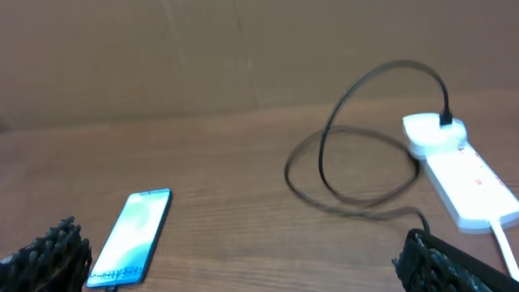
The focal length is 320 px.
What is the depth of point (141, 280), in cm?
37.6
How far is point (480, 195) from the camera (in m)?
0.35
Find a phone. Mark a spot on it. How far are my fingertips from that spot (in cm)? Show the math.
Where the fingertips would meet: pixel (248, 244), depth ≈ 9.5 cm
Phone: pixel (122, 264), depth ≈ 39.3 cm
Ahead = object depth - fingertip depth = 39.3 - 9.5 = 29.8 cm
Right of the fingertips ≈ -15.8 cm
Down from the fingertips ≈ 13.6 cm
Straight-line distance = √(ahead² + right² + down²) = √(29.8² + (-15.8)² + 13.6²) = 36.4 cm
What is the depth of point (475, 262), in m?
0.07
